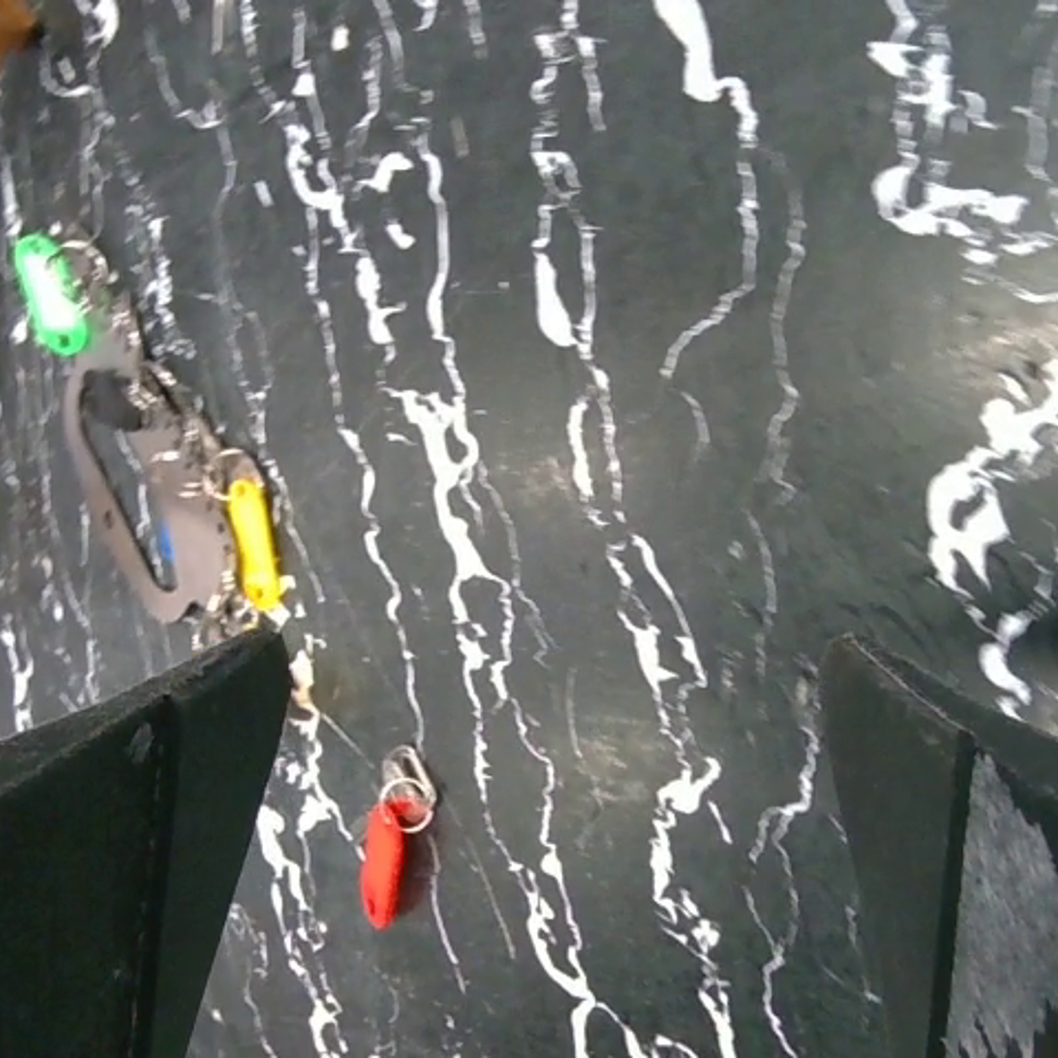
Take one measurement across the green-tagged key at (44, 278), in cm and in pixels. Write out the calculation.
Real span ~ 5.0 cm
Opposite edges: (30, 234), (69, 356)
Span in the image = sqrt((69 - 30)**2 + (356 - 234)**2) = 128 px
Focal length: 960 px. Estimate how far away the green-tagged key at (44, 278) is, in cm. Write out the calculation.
Distance = focal length * real span / span in the image = 960 * 5.0 / 128 = 37.5 cm
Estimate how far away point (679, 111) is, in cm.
23.9
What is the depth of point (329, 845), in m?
0.353
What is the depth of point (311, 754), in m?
0.352
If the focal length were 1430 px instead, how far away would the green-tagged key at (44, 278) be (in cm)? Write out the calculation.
Distance = focal length * real span / span in the image = 1430 * 5.0 / 128 = 55.9 cm
